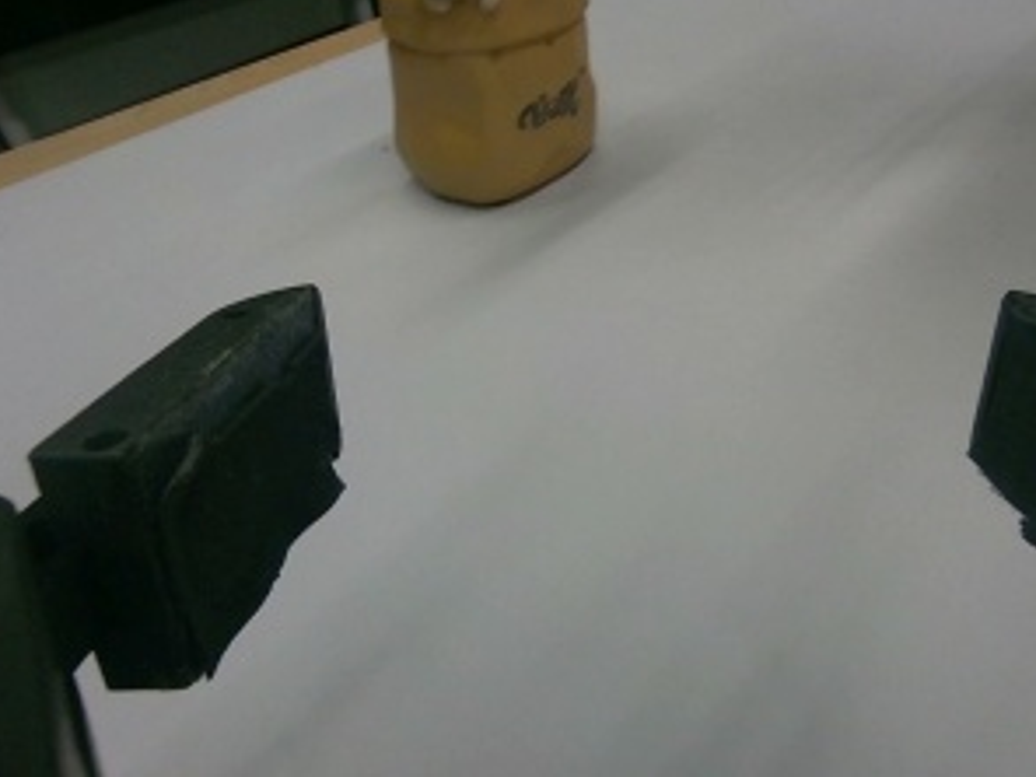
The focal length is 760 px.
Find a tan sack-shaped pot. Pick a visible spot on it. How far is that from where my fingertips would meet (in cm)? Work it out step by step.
Where the fingertips would meet: pixel (673, 371), depth ≈ 11.2 cm
Tan sack-shaped pot: pixel (488, 68), depth ≈ 26.4 cm
Ahead = object depth - fingertip depth = 26.4 - 11.2 = 15.2 cm
Right of the fingertips ≈ -5.1 cm
Down from the fingertips ≈ -10.3 cm
Total distance = √(ahead² + right² + down²) = √(15.2² + (-5.1)² + (-10.3)²) = 19.1 cm
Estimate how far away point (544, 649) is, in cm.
16.1
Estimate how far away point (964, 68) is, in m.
0.372
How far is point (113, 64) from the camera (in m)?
1.446
